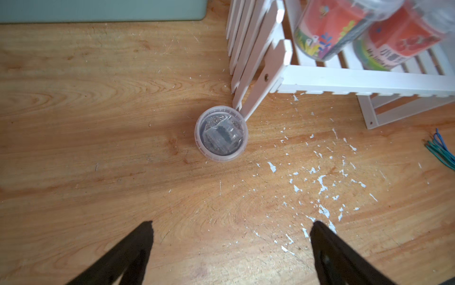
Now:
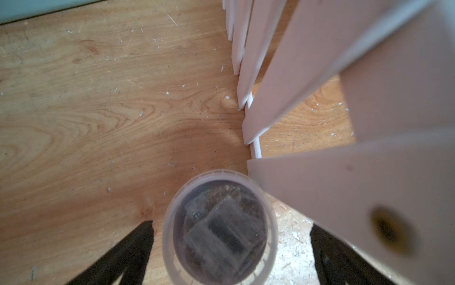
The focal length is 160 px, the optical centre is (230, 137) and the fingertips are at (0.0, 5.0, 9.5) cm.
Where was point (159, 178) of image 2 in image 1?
[181, 123]
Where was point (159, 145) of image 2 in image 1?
[182, 105]
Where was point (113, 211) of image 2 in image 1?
[151, 138]
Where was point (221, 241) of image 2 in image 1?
[222, 137]
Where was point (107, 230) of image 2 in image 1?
[146, 148]
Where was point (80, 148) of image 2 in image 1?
[134, 100]
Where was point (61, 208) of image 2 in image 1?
[119, 132]
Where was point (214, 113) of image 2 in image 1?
[217, 93]
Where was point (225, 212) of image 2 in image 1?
[225, 124]
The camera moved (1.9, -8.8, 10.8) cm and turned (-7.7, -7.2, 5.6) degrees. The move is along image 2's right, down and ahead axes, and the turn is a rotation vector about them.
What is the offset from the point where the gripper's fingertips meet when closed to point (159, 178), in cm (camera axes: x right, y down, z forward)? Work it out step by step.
Same point in image 1: (181, 123)
Lens distortion: small
With the camera's turn undone = (181, 123) rotated by (7.7, 7.2, -5.6) degrees = (199, 106)
Disparity in y = 106 − 178 = -72 px
Pixels from centre = 106 − 137 = -31 px
Depth = (focal length × move down − pixels from centre × move ahead) ÷ disparity = (160 × (-8.8) − (-31) × 10.8) ÷ (-72) = (-1408 − (-334.8)) ÷ (-72) = -1073.2 ÷ (-72) = 14.9 cm
Right of the camera ≈ -6.7 cm
Down from the camera ≈ 3.5 cm
From the fingertips = (right, down, depth) − fingertips = (-6.7, 3.5, 14.9) − (0.0, 5.0, 9.5) = (-6.7, -1.5, 5.4) cm
If I closed now, would that point be between the fingertips? no
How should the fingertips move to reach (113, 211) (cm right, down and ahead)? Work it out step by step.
Same point in image 1: (151, 138)
Lens distortion: small
With the camera's turn undone = (151, 138) rotated by (7.7, 7.2, -5.6) degrees = (174, 123)
Disparity in y = 123 − 211 = -88 px
Pixels from centre = 123 − 137 = -14 px
Depth = (focal length × move down − pixels from centre × move ahead) ÷ disparity = (160 × (-8.8) − (-14) × 10.8) ÷ (-88) = (-1408 − (-151.2)) ÷ (-88) = -1256.8 ÷ (-88) = 14.3 cm
Right of the camera ≈ -10.5 cm
Down from the camera ≈ 6.2 cm
From the fingertips = (right, down, depth) − fingertips = (-10.5, 6.2, 14.3) − (0.0, 5.0, 9.5) = (-10.5, 1.2, 4.8) cm
If I closed now, would that point be between the fingertips? no
